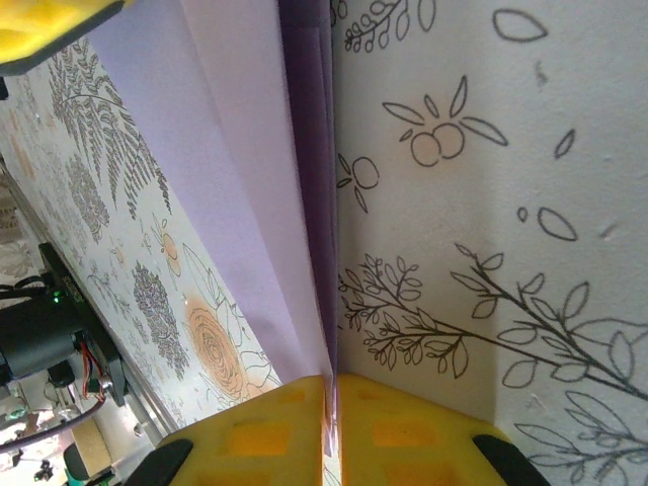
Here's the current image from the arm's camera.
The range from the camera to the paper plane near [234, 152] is 9.0 centimeters.
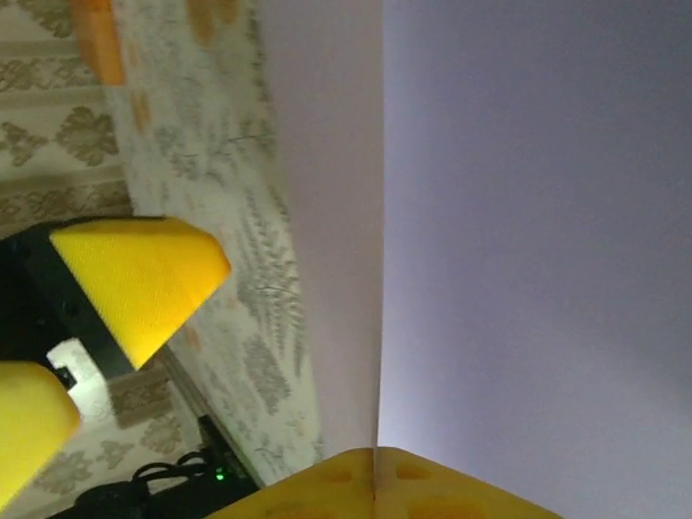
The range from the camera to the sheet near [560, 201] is 10.4 centimeters.
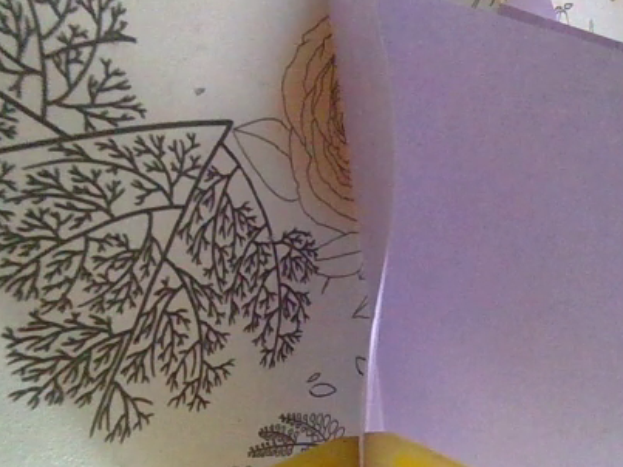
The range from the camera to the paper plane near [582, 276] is 10.1 centimeters.
